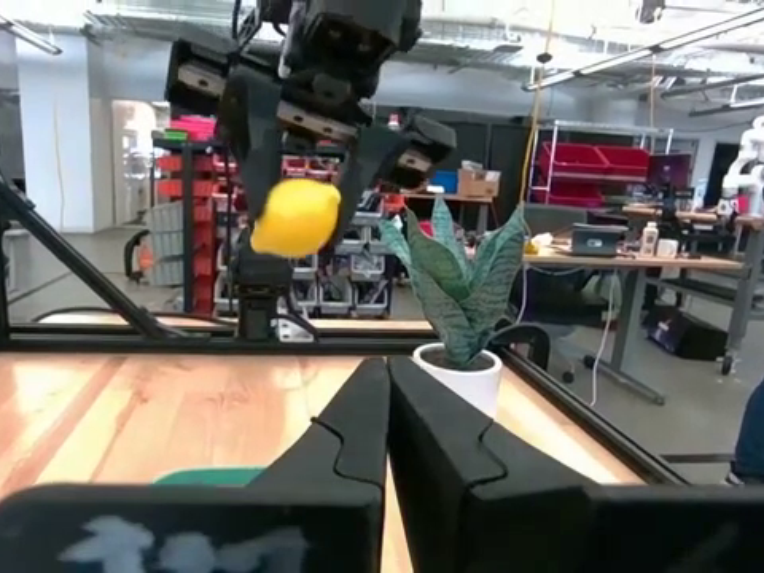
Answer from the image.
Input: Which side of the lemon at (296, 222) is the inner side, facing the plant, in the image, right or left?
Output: Right.
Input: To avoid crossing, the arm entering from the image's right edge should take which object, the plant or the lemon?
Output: The plant.
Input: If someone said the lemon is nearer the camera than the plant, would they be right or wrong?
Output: Right.
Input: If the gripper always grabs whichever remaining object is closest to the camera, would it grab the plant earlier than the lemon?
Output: No.
